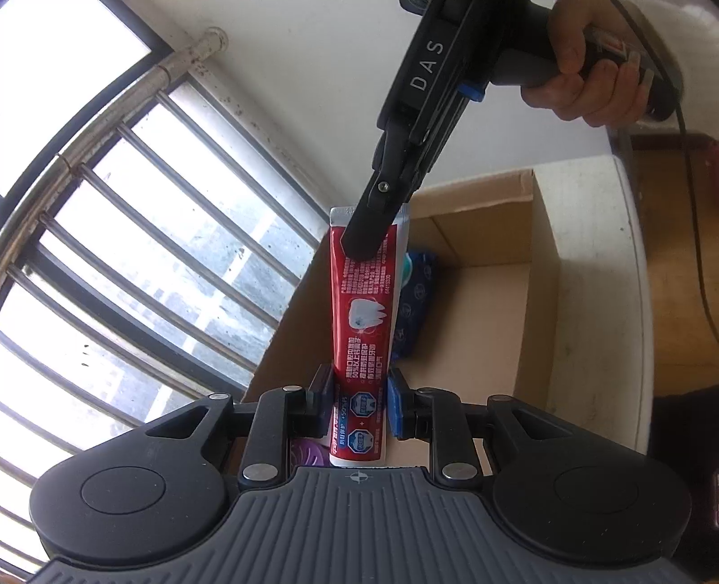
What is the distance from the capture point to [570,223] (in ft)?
0.804

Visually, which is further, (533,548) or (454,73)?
(454,73)

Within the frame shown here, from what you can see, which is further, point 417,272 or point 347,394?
point 417,272

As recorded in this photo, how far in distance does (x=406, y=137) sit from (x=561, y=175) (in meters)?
0.267

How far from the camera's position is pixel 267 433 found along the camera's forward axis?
0.077 meters

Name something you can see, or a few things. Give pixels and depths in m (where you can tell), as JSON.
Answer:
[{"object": "purple lid", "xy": [308, 454]}, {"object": "cardboard box", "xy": [539, 288]}, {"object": "pale table", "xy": [629, 279]}, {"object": "toothpaste tube", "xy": [362, 324], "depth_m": 0.130}, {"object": "blue wet-wipe pack", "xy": [416, 306], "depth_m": 0.309}]

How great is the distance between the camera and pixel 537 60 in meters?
0.095

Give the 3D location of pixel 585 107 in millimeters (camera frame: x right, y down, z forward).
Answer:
(113, -91, 111)

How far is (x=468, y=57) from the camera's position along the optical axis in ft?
0.310

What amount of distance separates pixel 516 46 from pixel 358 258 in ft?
0.361

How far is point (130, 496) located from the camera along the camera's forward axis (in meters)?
0.045

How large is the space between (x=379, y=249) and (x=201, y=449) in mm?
91

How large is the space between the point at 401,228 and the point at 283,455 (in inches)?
3.54

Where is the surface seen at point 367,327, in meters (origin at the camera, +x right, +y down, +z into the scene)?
(0.007, 0.011, 0.130)

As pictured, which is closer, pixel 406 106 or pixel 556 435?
pixel 556 435

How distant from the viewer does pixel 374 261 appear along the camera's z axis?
0.126m

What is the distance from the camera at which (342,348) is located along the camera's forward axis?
13.2cm

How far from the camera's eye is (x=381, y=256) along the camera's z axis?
12.6 centimetres
